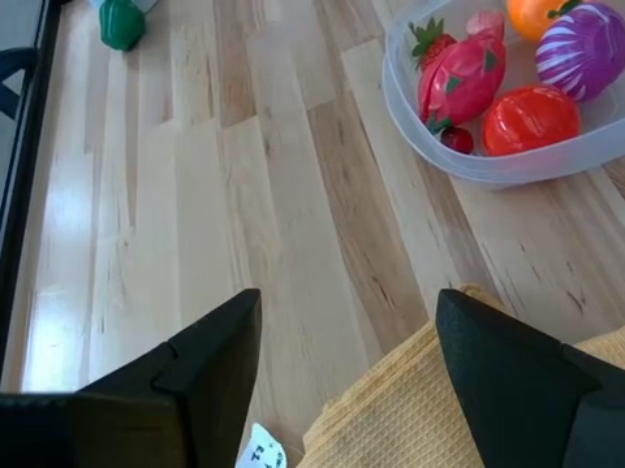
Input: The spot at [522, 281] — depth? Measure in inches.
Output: 10.0 inches or so.
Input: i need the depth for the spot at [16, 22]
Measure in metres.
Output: Looks like 2.814 metres.
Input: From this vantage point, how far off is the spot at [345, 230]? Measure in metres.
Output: That's 0.312 metres.
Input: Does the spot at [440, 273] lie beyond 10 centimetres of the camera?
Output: Yes.
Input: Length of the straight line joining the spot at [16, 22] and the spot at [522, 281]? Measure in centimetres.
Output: Estimated: 360.4 centimetres.
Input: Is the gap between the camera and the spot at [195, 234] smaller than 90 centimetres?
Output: Yes.
